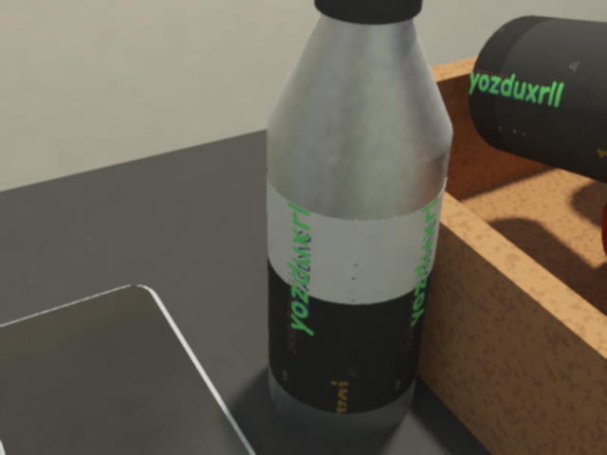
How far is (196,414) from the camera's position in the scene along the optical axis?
0.28m

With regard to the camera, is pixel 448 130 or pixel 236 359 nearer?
pixel 448 130

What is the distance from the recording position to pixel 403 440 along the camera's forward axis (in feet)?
0.94

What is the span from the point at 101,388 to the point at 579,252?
22.8 cm

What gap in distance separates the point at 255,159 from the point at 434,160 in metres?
0.23

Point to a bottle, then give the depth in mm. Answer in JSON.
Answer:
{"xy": [353, 219], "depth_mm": 228}

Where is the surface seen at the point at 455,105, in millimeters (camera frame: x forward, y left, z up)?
(373, -72, 58)

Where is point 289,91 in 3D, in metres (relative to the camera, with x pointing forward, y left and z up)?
(0.228, 0.004, 0.039)

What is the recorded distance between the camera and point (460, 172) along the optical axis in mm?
401

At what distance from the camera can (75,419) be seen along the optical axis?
281mm

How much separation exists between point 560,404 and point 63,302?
0.692 ft

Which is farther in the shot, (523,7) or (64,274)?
(523,7)

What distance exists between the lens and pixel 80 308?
1.078 ft

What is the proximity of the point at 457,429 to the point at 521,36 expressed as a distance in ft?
0.52

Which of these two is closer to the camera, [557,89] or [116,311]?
[557,89]

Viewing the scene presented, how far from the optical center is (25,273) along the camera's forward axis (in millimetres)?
359

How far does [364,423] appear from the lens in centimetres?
28.2

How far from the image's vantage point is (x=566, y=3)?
1048 millimetres
